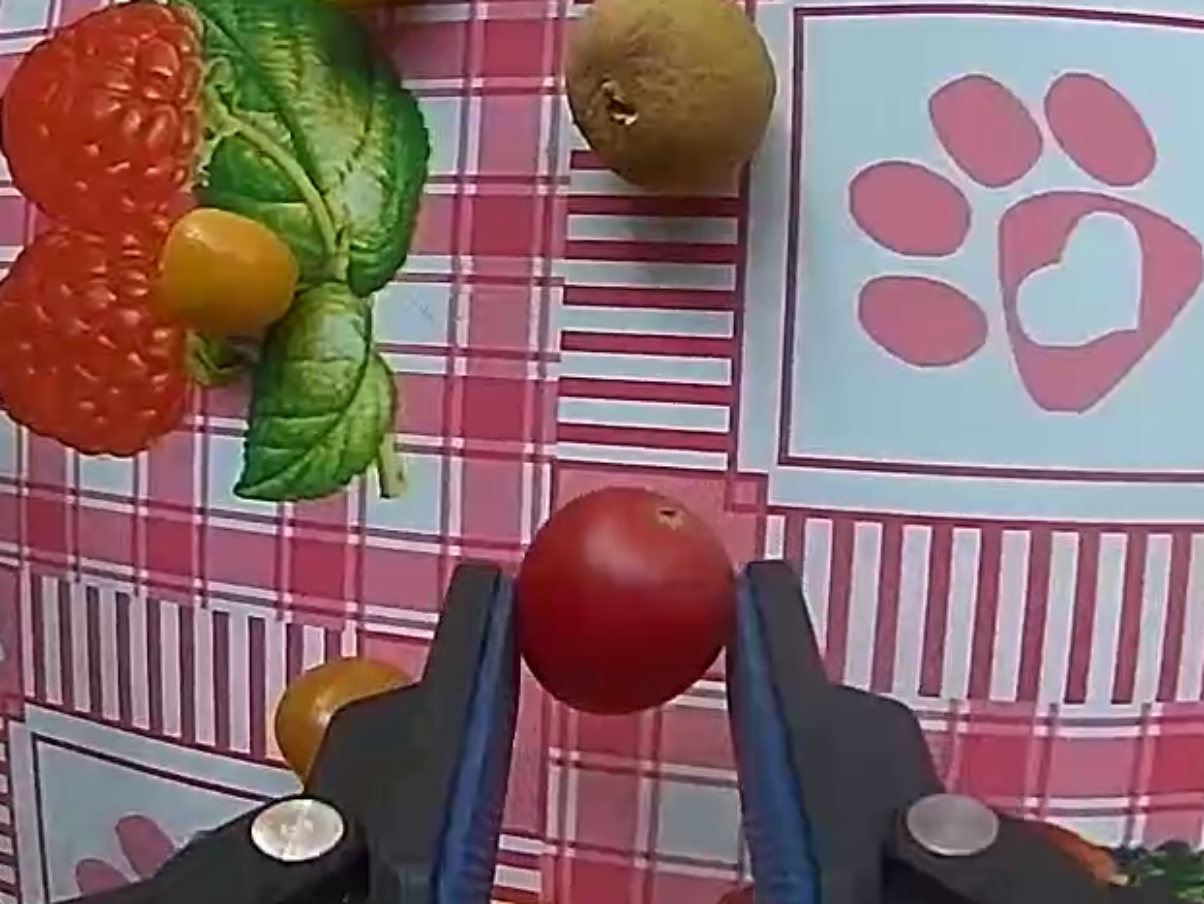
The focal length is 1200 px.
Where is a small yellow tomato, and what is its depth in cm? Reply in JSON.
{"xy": [219, 279], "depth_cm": 16.4}
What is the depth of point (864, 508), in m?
0.155
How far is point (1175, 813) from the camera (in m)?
0.142
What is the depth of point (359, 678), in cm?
15.8
